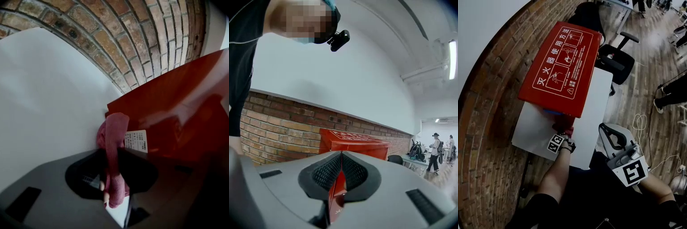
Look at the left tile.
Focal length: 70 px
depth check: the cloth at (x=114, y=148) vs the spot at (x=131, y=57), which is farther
The spot at (x=131, y=57).

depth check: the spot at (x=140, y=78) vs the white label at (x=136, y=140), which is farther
The spot at (x=140, y=78).

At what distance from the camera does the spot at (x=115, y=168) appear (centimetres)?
9 cm.

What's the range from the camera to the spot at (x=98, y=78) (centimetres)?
23 cm.

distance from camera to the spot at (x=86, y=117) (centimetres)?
11 cm.

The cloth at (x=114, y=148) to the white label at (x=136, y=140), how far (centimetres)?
4 cm.

